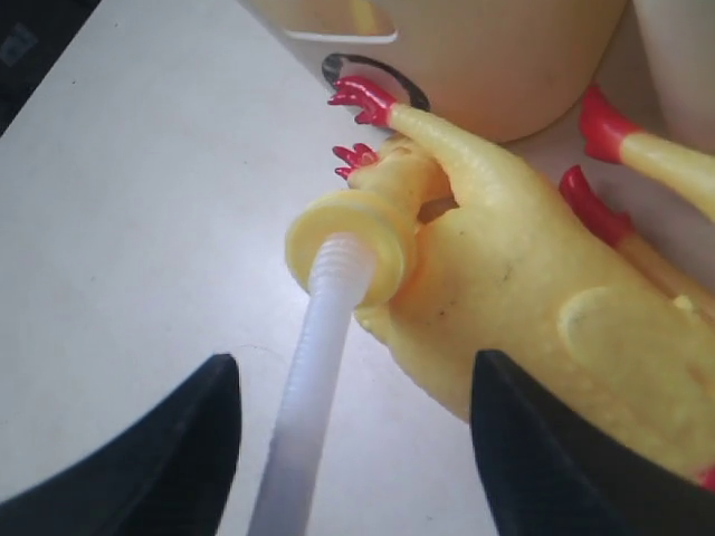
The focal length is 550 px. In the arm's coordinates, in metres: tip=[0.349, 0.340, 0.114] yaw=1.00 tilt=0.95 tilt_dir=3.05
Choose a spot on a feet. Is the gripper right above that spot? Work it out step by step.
Feet: at (604, 127)
Spot straight below the gripper: (532, 455)
Gap right in the image ≈ 0.055 m
Gap up in the image ≈ 0.102 m
Image right, in the arm's axes = (cos(yaw), sin(yaw)) = (cos(1.00), sin(1.00)) = (0.540, 0.841)
Image up, in the arm's axes = (-sin(yaw), cos(yaw)) = (-0.841, 0.540)
Move = gap right * image right + gap up * image up = 0.055 * (0.540, 0.841) + 0.102 * (-0.841, 0.540) = (-0.056, 0.101) m
New position = tip + move = (0.349, 0.340) + (-0.056, 0.101) = (0.293, 0.441) m
Distance to move = sqrt((-0.056)^2 + 0.101^2) = 0.115 m
Lined up (within 0.02 m)? 0.115 >= 0.02, so no
